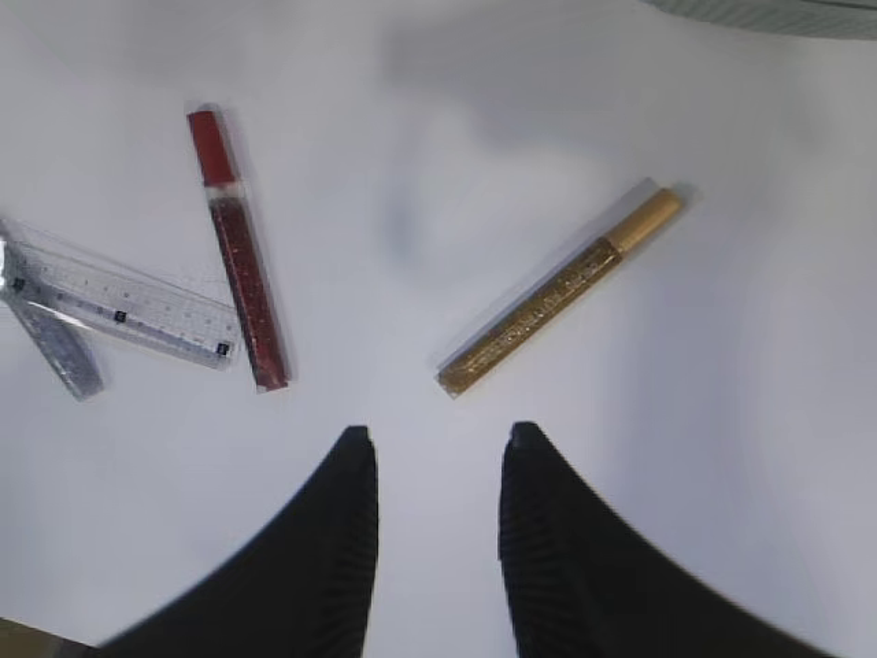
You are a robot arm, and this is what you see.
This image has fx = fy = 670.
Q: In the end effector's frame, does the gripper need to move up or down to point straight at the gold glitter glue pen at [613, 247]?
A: down
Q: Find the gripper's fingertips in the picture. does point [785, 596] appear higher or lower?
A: lower
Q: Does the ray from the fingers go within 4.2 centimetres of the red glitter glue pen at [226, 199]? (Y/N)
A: N
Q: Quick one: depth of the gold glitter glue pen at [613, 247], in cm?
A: 28.7
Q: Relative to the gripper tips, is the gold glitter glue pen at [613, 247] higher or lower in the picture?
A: higher
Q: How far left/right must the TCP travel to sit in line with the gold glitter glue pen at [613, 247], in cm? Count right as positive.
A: 7.9
